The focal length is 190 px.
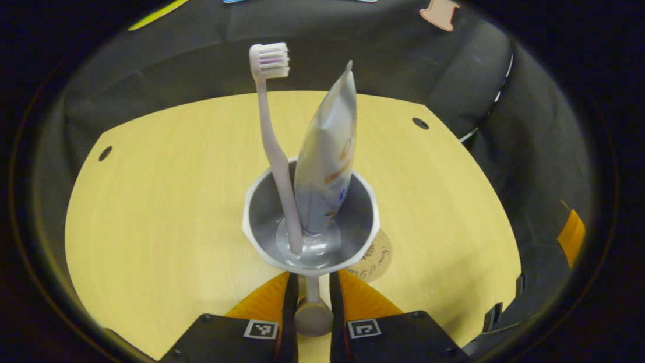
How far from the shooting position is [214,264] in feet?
0.593

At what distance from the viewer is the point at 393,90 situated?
19.86 inches

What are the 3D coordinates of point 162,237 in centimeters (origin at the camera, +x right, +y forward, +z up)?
(-22.5, 17.8, -8.5)

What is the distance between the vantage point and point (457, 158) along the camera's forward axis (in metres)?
0.428

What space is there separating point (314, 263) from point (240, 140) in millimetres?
281

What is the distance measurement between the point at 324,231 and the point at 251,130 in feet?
0.933

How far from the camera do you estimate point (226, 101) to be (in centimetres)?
39.5

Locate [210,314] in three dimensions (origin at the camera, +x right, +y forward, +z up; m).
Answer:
(-0.060, 0.061, -0.080)

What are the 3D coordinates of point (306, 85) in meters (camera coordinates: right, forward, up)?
(-0.041, 0.459, 0.306)

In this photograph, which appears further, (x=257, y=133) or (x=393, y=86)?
(x=393, y=86)

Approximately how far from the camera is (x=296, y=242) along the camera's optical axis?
5.24 inches

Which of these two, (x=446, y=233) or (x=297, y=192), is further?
(x=446, y=233)

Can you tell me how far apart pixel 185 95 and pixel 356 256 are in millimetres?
590

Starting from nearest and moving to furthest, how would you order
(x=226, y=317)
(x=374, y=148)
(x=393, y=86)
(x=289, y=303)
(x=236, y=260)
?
(x=226, y=317) < (x=289, y=303) < (x=236, y=260) < (x=374, y=148) < (x=393, y=86)

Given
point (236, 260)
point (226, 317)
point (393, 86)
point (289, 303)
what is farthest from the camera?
point (393, 86)

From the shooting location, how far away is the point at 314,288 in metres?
0.102

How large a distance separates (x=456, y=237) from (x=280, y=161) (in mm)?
348

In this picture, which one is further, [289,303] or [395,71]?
[395,71]

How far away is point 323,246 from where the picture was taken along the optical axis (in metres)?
0.146

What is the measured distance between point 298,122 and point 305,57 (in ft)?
0.733

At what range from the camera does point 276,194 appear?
129 mm

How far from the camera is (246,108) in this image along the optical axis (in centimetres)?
38.0

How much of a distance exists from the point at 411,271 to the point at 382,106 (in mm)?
488
